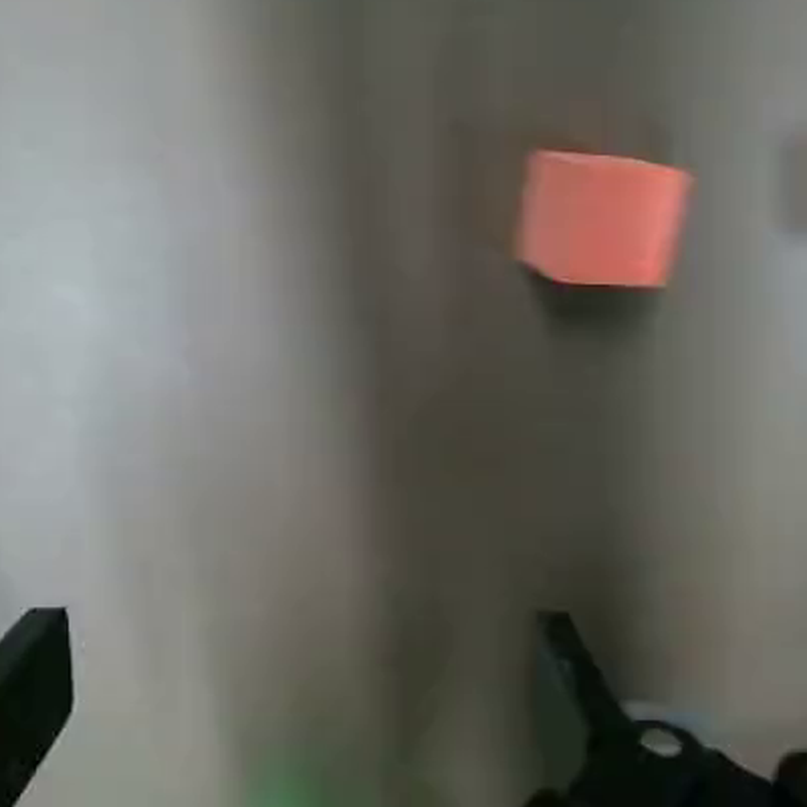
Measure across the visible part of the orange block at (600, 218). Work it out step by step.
True size ≈ 7.0 cm
Edges: (590, 285), (610, 155)
Size in pixels = √((610 − 590)² + (285 − 155)²) = 132 px
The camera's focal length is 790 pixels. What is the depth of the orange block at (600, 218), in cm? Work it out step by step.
Distance from the camera = focal length × true size / size in pixels = 790 × 7.0 / 132 = 41.9 cm
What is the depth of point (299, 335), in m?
0.473
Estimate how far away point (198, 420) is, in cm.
48.7
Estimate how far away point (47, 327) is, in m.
0.456
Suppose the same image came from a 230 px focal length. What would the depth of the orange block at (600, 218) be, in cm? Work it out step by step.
Distance from the camera = focal length × true size / size in pixels = 230 × 7.0 / 132 = 12.2 cm
